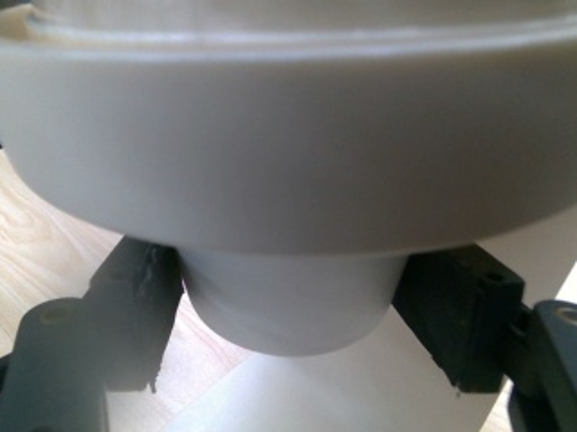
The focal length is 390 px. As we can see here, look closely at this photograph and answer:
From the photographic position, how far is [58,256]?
11.74 inches

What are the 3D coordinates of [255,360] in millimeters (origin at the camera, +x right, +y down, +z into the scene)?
(-18, 78, 209)

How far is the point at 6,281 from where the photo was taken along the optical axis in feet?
0.88

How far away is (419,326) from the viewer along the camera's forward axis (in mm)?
88

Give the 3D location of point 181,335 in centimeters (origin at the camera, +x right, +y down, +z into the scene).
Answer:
(-6.7, 7.4, 23.8)

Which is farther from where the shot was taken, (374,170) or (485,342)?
(485,342)

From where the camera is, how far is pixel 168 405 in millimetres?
198

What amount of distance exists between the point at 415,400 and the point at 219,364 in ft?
0.37

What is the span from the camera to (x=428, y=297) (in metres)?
0.09

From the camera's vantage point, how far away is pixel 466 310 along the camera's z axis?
0.242ft

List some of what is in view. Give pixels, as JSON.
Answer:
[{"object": "bottom paper cup", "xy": [287, 306]}]

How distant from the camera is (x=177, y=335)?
0.24 metres

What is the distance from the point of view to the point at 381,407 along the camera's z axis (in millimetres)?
173

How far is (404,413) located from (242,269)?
0.13 metres

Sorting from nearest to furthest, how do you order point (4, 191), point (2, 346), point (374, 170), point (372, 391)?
point (374, 170), point (372, 391), point (2, 346), point (4, 191)

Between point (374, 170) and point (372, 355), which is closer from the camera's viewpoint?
point (374, 170)

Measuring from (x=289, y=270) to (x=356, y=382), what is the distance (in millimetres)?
130
